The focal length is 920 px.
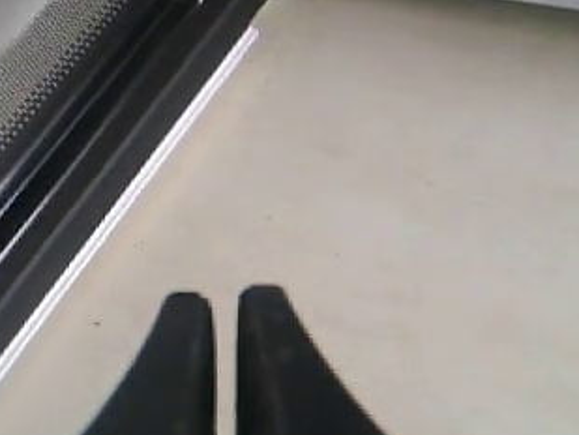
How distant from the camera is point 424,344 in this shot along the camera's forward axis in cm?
37.1

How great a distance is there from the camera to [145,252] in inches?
17.28

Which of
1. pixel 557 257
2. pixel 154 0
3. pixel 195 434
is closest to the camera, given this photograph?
pixel 195 434

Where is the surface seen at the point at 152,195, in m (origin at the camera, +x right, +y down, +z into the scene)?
(-0.068, -0.010, 0.456)

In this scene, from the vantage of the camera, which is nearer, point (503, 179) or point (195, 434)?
point (195, 434)

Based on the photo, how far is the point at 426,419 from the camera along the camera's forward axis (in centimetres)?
35.6

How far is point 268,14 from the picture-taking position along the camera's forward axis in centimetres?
50.0

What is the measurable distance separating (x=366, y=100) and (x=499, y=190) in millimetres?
83

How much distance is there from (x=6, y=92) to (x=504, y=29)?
23.3cm

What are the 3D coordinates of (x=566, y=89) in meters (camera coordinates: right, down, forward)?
(0.121, -0.057, 0.412)

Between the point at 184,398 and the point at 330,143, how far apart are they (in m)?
0.35

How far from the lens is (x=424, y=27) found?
458 mm

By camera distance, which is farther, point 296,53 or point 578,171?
point 296,53

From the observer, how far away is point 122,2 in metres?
0.43

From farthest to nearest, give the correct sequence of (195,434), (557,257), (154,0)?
1. (154,0)
2. (557,257)
3. (195,434)

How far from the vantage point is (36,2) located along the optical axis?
0.32 metres

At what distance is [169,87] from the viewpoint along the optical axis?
0.45 meters

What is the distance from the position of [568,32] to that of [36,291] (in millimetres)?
271

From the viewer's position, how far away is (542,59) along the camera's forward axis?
16.70 inches

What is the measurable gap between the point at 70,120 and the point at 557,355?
0.759 feet

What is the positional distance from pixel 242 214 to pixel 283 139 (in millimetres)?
45

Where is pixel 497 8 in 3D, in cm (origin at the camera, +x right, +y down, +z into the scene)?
(10.1, -10.1, 44.8)
